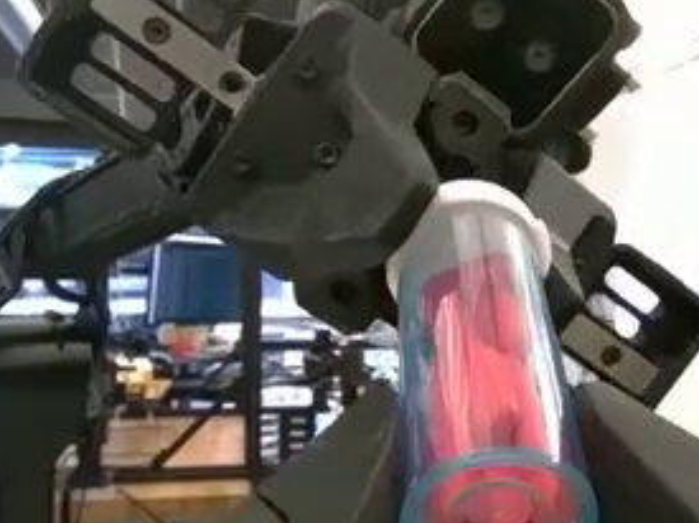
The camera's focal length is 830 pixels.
The surface at (x=128, y=140) — depth in centimeters? A rough figure will do. Number only.
20

Guess how far the surface at (x=354, y=77) is from the lens. Report lengths in centimeters. A rough figure will do. Number only.
18

How far back from the lens is the surface at (x=550, y=377) in centimeters? A rough figure will do. Number only.
10

Estimate the distance that separates the surface at (x=298, y=397) and the surface at (x=354, y=77). Report lengths in centimeters. A rough figure will do. Number only.
217

distance from camera to the surface at (x=438, y=153) in centimeters? A rough figure will do. Number only.
22

